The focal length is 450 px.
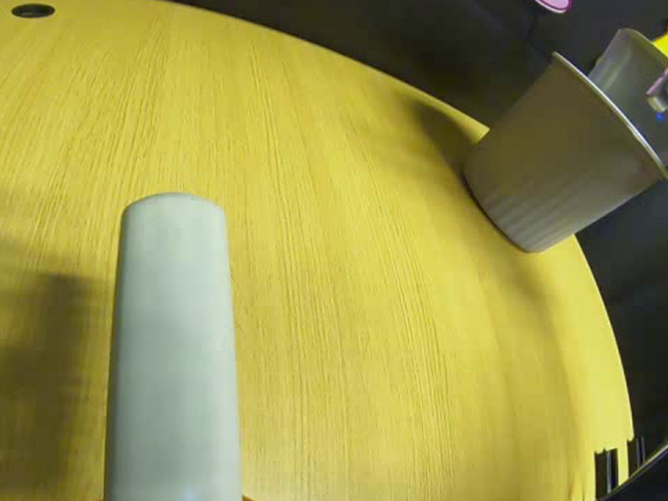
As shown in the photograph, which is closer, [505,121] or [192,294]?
[192,294]

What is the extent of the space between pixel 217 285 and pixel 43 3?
0.546 m

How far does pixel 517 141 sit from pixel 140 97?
445 millimetres

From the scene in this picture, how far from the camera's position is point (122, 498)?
0.086 meters

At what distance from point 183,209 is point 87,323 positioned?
124 mm

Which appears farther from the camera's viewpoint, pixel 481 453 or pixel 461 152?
pixel 461 152

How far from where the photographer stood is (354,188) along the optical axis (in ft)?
1.382

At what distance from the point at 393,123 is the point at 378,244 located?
0.257m

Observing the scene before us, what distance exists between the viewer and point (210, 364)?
0.382ft

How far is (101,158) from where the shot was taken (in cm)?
28.9

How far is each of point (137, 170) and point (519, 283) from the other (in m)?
0.441

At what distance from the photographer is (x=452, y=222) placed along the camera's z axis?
0.496m

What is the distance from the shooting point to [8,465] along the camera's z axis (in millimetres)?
142

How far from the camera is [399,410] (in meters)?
0.298

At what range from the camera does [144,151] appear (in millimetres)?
315

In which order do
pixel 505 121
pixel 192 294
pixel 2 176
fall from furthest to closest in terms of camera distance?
pixel 505 121 > pixel 2 176 > pixel 192 294

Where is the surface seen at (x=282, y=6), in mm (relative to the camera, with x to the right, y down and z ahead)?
(-35, -399, 554)

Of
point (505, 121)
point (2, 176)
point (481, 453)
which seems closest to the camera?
point (2, 176)

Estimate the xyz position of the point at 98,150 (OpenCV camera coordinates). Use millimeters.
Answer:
(-170, -92, 293)

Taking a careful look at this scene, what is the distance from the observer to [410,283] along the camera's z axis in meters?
0.386

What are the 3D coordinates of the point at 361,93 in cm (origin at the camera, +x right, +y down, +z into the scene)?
(5.3, -24.0, 57.7)

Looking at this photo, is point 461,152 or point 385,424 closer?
point 385,424

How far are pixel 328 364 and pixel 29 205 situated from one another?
9.14 inches
